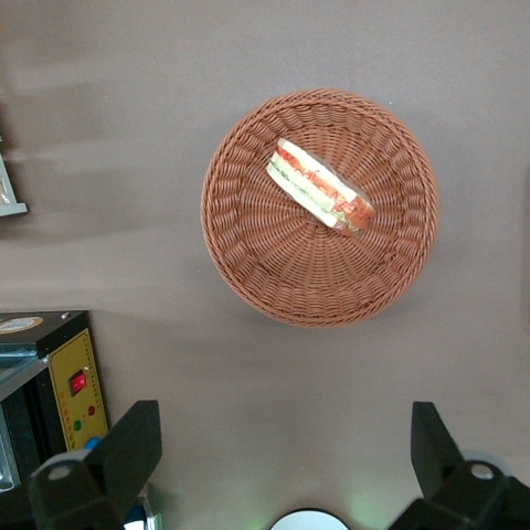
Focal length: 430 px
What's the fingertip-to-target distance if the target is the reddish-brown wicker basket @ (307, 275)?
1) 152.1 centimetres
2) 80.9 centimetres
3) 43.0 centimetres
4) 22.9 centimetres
3) 43.0 centimetres
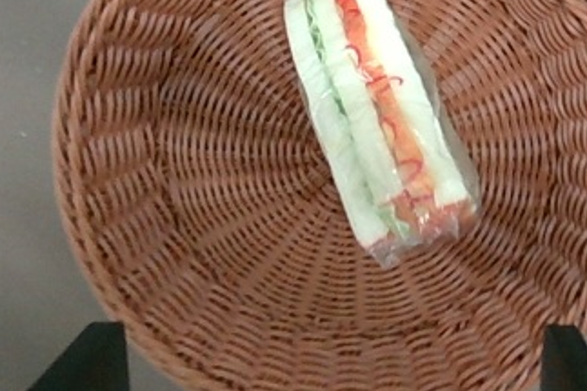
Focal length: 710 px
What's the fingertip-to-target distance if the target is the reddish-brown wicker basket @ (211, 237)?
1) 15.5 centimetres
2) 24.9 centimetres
2) 24.9 centimetres
